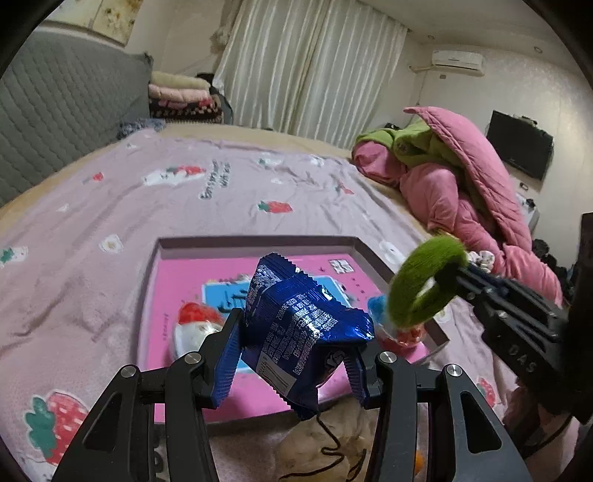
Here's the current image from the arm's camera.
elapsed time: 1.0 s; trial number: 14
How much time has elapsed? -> The elapsed time is 1.0 s.
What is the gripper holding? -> It's holding a shiny blue wrapped packet.
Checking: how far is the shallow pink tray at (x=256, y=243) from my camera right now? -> 316 mm
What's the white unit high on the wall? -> It's an air conditioner.
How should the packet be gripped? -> Gently, without crushing it.
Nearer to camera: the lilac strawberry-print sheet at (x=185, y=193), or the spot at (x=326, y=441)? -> the spot at (x=326, y=441)
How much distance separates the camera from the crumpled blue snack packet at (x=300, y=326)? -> 86 mm
